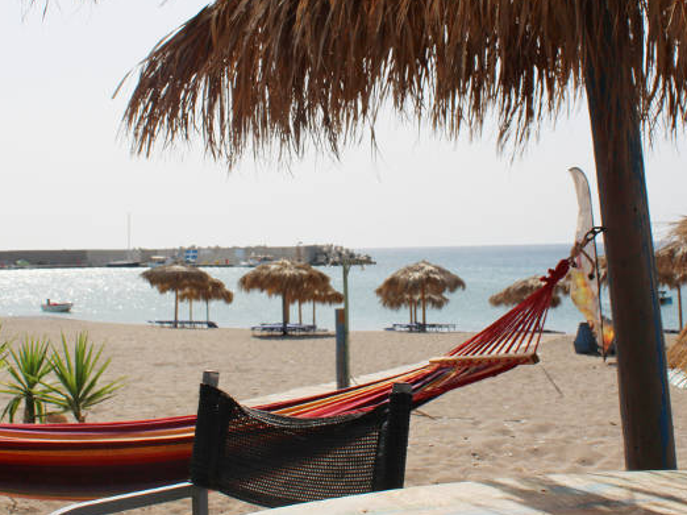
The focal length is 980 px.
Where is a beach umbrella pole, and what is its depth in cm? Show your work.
Position in the image: (628, 258)
Endpoints: (604, 25), (652, 468)
Size in pixels = √((652 - 604)² + (468 - 25)²) = 446 px
True size ≈ 196.9 cm
Depth = focal length × true size / size in pixels = 980 × 196.9 / 446 = 432.7 cm
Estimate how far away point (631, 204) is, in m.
4.407
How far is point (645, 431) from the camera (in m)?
4.329
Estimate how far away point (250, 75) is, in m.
5.341
